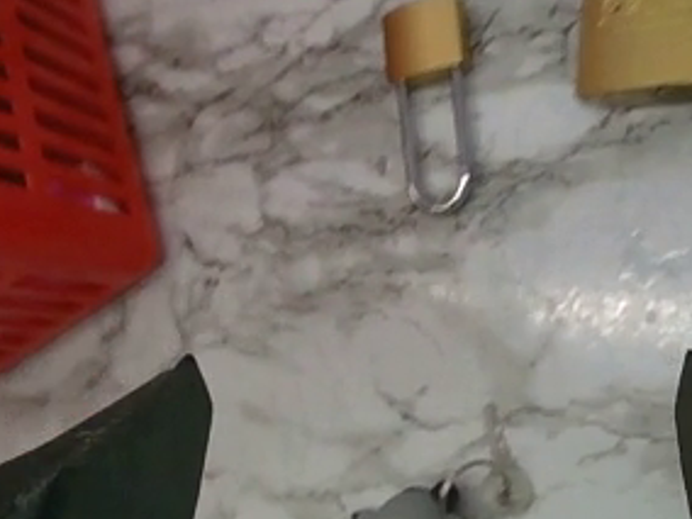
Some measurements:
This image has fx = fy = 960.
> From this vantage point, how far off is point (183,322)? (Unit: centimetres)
38.0 centimetres.
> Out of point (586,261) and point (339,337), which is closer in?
Point (586,261).
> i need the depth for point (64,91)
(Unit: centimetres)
37.5 centimetres.
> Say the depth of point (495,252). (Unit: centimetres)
30.5 centimetres.
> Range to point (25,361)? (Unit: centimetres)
43.1 centimetres.
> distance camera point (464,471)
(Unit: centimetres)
29.9 centimetres.
